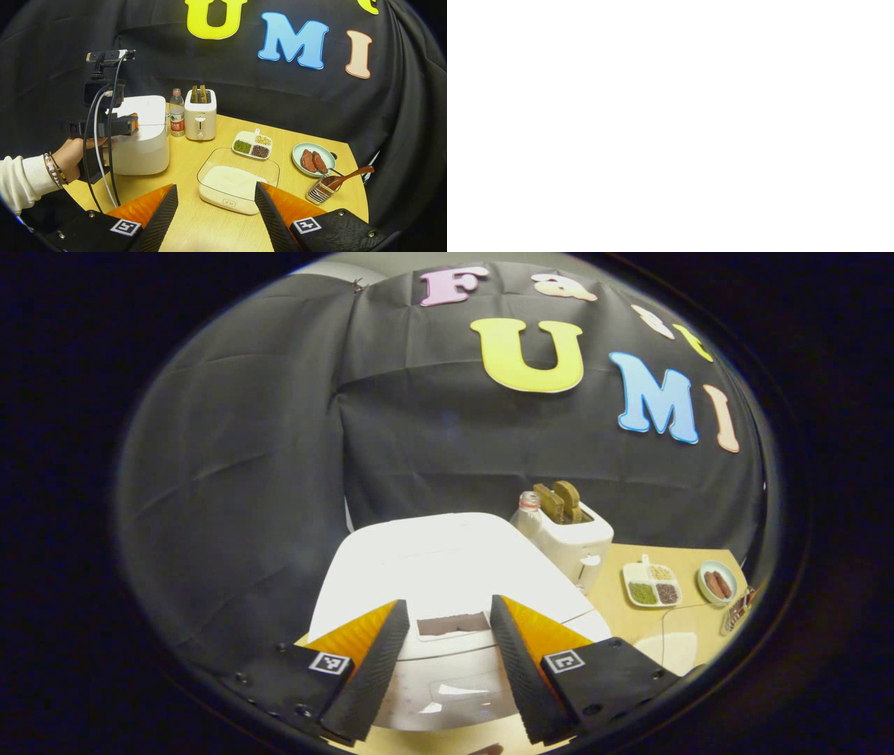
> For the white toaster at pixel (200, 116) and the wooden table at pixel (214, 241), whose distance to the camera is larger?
The white toaster
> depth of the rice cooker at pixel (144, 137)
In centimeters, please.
36.8cm
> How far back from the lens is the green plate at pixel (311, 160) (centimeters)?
54.8cm
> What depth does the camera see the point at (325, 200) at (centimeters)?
36.8cm
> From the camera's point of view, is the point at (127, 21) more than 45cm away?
Yes
